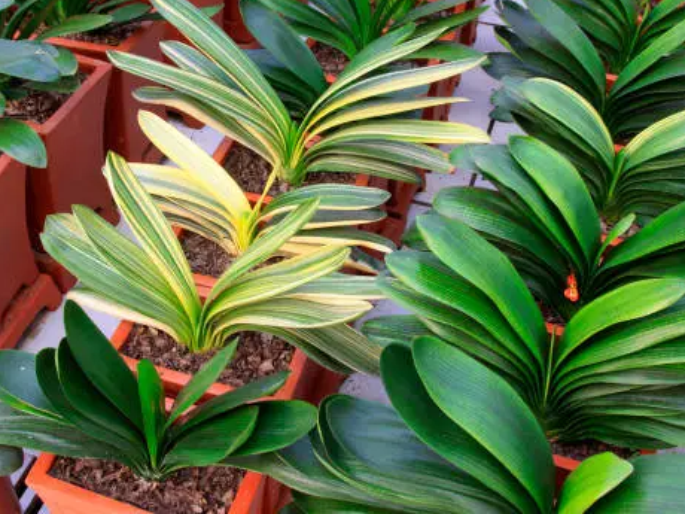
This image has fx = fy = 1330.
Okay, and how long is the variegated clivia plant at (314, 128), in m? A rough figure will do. 0.5m
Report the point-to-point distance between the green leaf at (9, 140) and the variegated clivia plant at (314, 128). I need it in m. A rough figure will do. 0.4m
